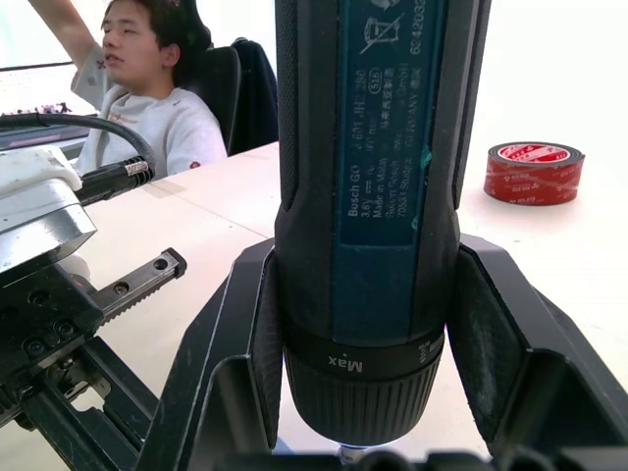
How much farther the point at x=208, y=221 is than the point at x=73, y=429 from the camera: thirty-six centimetres.
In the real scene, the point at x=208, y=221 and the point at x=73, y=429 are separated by thirty-seven centimetres, point to point.
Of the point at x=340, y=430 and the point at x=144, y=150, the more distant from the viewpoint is the point at x=144, y=150.
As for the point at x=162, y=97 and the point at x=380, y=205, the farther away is the point at x=162, y=97.
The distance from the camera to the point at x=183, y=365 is six centimetres.
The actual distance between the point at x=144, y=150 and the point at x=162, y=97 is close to eighty-four centimetres.
